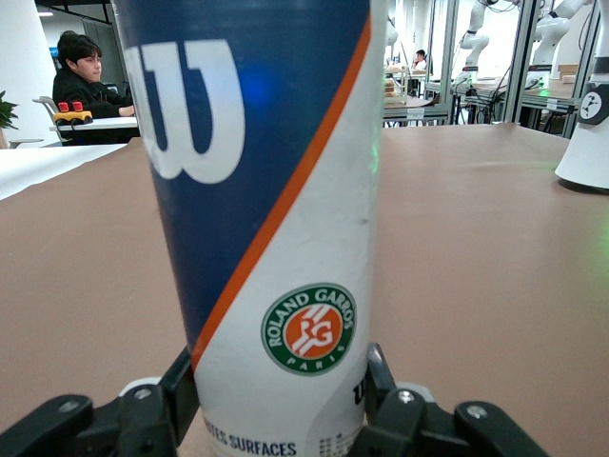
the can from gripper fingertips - 127mm
